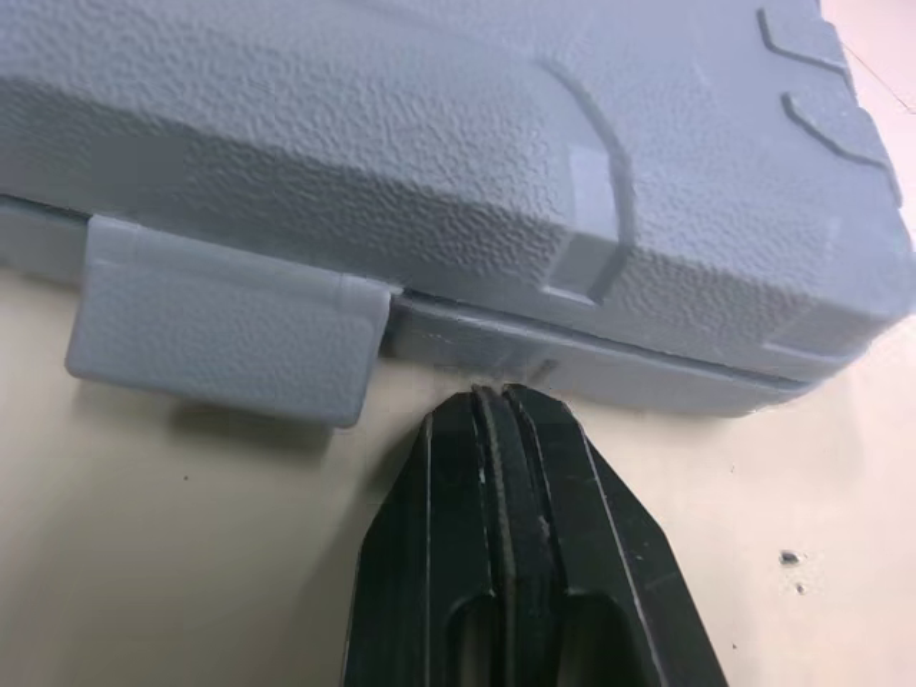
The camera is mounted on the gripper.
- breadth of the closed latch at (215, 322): 2 centimetres
